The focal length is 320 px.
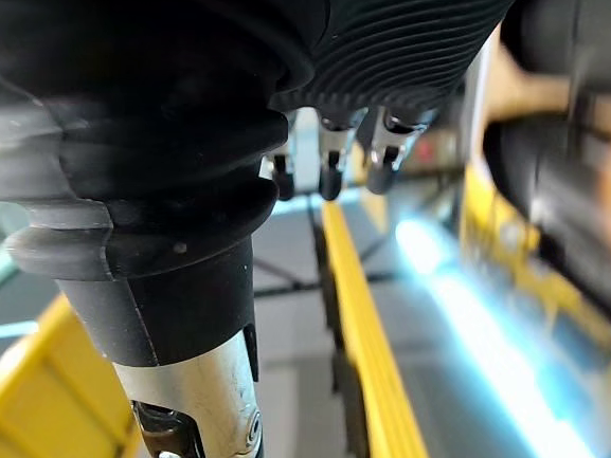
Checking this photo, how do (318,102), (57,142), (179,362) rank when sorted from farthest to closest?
1. (318,102)
2. (179,362)
3. (57,142)

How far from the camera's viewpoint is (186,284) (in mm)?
64

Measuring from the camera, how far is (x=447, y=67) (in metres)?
0.101

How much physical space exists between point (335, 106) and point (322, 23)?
4.4cm

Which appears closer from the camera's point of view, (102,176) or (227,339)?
(102,176)

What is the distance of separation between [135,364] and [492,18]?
0.395 ft

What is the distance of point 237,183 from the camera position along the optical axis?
6.7 cm

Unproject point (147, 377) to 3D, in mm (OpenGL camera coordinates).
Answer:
(-35, -33, -69)

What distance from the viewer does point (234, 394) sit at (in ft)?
0.268

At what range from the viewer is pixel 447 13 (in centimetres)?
7.9

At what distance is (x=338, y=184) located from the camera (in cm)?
17.5

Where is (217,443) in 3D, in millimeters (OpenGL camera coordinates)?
(-23, -56, -82)

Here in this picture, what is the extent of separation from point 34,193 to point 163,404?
0.054 m

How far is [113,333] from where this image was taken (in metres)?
0.063

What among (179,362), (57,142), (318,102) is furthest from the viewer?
(318,102)

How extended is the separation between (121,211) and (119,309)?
21 mm

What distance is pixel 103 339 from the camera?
64 millimetres

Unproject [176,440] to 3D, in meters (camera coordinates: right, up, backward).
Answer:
(-0.032, -0.052, -0.076)

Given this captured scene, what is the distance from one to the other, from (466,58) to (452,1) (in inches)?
1.06

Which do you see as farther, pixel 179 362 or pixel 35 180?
pixel 179 362

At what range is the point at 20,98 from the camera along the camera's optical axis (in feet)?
0.146
